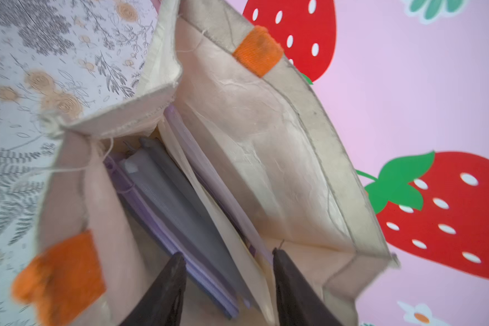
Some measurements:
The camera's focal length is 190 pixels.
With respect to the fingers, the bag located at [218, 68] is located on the left.
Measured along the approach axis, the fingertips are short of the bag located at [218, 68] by 137 millimetres.
